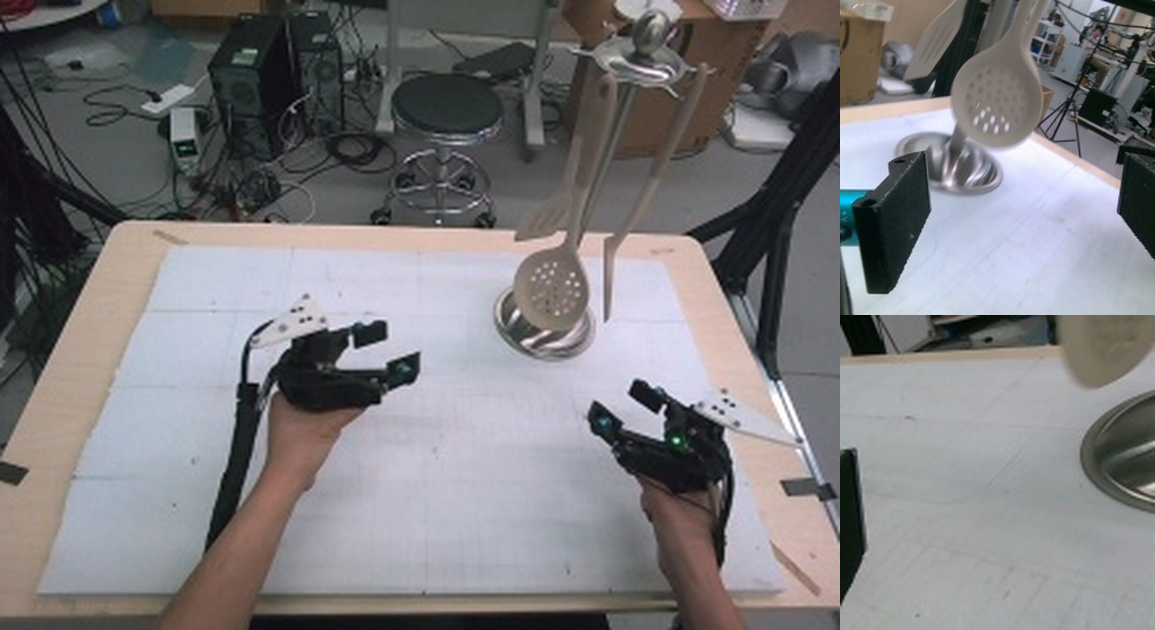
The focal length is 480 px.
measured depth of the point at (x=1061, y=494): 282 mm
distance from camera to the point at (x=1061, y=527): 259 mm
range to the point at (x=1094, y=395): 377 mm
estimated depth of the point at (x=962, y=446): 367 mm
the point at (x=1059, y=551) depth value: 244 mm
depth to the point at (x=1076, y=567): 232 mm
